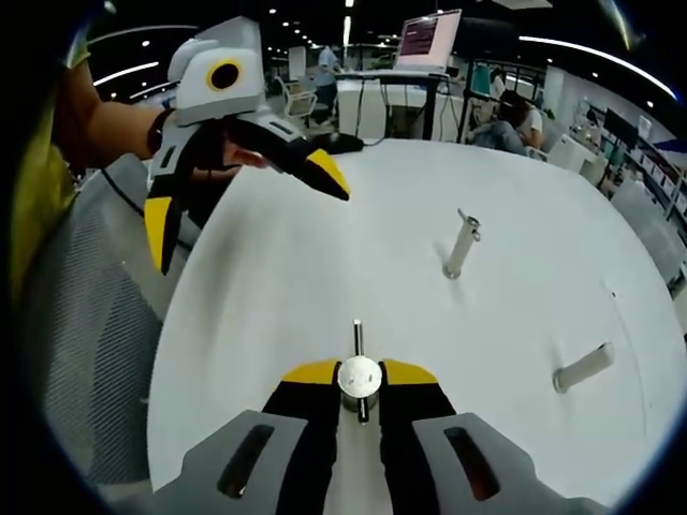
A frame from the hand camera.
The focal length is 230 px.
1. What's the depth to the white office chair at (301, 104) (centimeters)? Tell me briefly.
212 centimetres from the camera.
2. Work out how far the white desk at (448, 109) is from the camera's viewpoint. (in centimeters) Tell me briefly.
The camera is 147 centimetres from the white desk at (448, 109).
